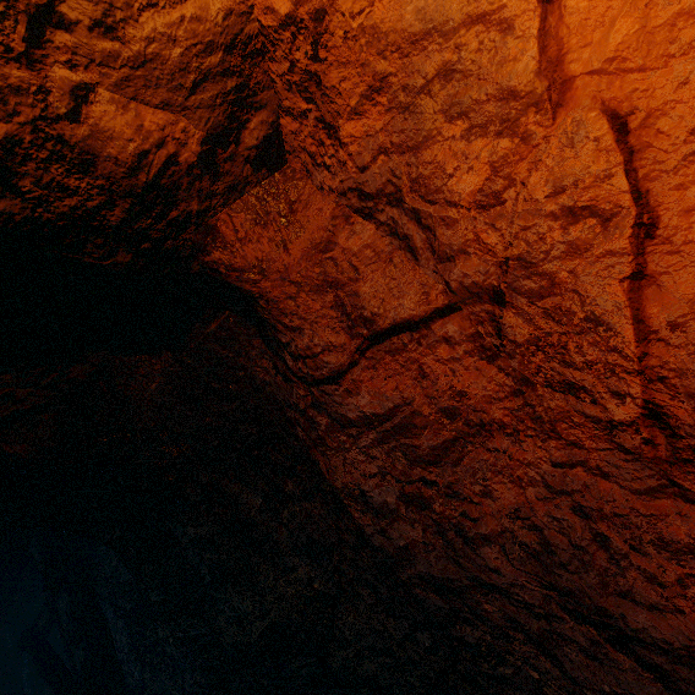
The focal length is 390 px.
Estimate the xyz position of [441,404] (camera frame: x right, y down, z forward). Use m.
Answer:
(0.45, 0.27, 1.90)

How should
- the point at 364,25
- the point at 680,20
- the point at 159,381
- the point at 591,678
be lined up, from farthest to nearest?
the point at 159,381, the point at 591,678, the point at 364,25, the point at 680,20

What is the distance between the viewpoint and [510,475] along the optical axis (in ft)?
5.86

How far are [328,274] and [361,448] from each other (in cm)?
103

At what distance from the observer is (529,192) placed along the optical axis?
4.76 ft

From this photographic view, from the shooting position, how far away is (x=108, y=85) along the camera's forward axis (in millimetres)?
1495

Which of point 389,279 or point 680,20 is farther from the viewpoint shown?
point 389,279

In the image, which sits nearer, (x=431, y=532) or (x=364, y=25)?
(x=364, y=25)

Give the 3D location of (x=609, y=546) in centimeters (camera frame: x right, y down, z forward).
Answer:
(101, 76, 152)

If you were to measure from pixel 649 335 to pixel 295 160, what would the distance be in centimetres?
185

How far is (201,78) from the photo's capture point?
1.62 meters

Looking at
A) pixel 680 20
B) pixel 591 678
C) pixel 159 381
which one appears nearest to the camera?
pixel 680 20

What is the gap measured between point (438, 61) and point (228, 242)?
1.31 metres

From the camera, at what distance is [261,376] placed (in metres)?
2.79

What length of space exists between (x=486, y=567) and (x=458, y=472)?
49 centimetres

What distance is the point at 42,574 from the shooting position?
437 cm

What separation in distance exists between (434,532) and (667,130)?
2.00m

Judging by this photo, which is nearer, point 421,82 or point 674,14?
point 674,14

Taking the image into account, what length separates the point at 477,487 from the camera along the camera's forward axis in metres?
1.92

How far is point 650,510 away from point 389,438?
114cm

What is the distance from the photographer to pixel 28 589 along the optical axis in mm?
5641

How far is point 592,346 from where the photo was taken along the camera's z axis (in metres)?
1.39

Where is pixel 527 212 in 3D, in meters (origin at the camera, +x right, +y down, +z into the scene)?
(0.69, -0.52, 1.47)
